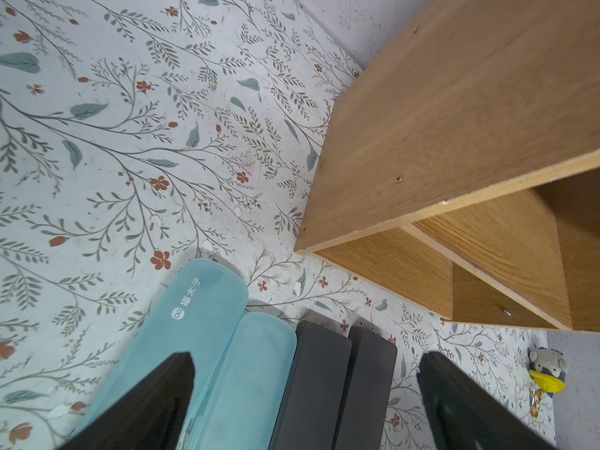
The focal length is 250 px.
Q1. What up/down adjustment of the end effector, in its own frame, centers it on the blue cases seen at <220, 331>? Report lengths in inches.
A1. Down 5 inches

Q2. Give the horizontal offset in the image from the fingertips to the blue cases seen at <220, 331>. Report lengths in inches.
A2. Left 4 inches

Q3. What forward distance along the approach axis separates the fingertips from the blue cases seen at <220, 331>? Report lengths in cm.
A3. 12 centimetres

